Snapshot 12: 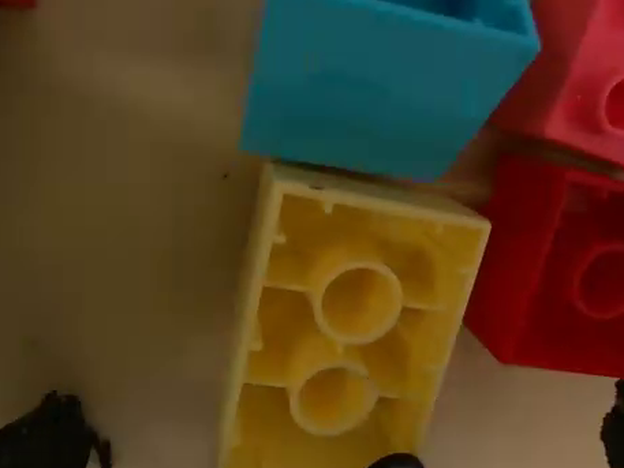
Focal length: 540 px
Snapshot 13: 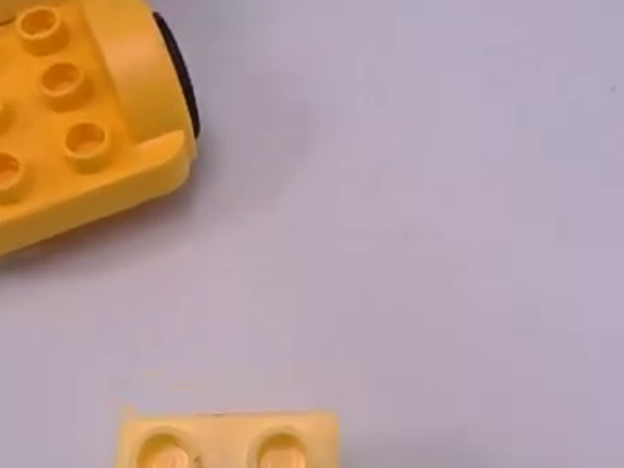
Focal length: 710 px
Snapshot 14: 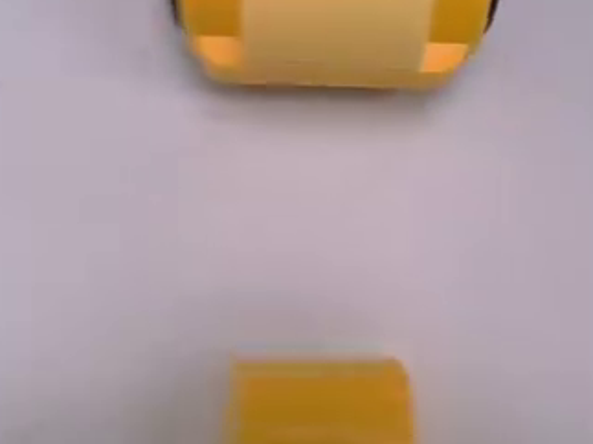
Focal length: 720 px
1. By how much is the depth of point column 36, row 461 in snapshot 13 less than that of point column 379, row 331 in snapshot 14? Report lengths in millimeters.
26mm.
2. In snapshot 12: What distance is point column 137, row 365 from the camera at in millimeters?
~101mm.
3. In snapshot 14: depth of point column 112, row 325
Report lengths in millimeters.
~142mm.
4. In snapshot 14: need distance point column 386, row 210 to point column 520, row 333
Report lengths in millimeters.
~36mm.
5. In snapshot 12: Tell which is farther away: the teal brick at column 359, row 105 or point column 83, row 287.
Point column 83, row 287.
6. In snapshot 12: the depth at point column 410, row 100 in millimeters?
~70mm.
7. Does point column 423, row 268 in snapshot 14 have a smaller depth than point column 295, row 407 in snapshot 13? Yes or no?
No.
